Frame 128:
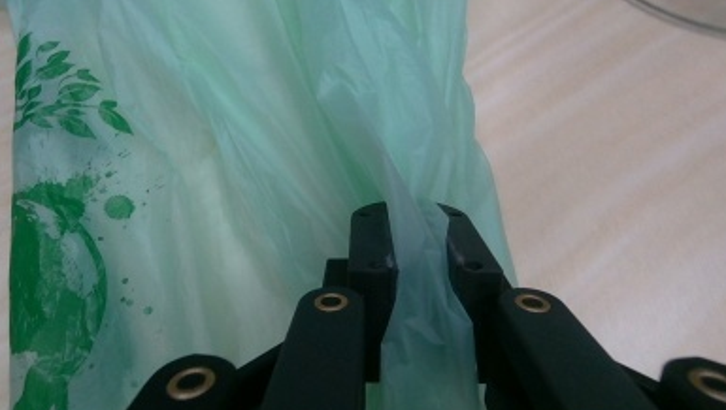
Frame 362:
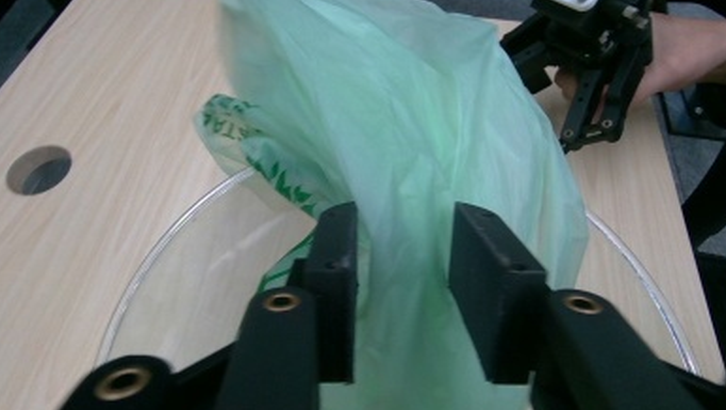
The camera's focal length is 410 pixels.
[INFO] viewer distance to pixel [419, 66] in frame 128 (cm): 14.3
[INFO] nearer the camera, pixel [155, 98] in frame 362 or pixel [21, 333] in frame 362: pixel [21, 333] in frame 362
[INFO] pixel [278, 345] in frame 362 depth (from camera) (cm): 5.9
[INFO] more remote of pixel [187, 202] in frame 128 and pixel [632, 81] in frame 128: pixel [632, 81] in frame 128
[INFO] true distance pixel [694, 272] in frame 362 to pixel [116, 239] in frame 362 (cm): 42.5
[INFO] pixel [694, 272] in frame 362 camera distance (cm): 28.9
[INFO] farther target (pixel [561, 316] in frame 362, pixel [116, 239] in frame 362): pixel [116, 239] in frame 362
